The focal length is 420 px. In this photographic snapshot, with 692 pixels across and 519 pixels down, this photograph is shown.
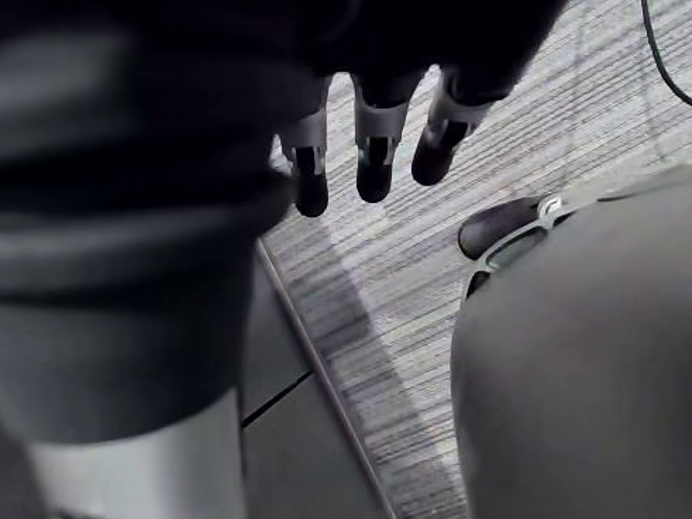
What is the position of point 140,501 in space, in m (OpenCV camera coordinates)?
(-0.034, 0.040, 0.066)

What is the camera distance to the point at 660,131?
1.768 feet

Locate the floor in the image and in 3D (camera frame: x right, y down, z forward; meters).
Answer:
(558, 86), at (0.266, -0.216, 0.566)

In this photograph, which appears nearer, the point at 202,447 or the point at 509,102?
the point at 202,447

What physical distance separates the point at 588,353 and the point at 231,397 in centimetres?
10.1

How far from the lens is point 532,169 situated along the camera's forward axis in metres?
0.574

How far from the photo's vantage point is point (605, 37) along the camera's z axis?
1.812ft

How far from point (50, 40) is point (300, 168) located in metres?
0.121

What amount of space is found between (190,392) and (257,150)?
0.038 meters

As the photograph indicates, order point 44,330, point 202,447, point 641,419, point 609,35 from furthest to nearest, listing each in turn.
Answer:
point 609,35
point 641,419
point 202,447
point 44,330

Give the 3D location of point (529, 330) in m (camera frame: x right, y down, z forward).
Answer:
(0.064, 0.025, 0.154)

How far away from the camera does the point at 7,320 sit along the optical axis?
0.053m

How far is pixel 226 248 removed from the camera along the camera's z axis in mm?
59

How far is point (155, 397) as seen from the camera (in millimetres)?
60

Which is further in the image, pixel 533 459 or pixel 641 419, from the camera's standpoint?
pixel 641 419

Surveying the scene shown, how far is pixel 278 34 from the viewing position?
0.212 ft

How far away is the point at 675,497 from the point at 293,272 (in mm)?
574

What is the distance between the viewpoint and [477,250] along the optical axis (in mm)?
591
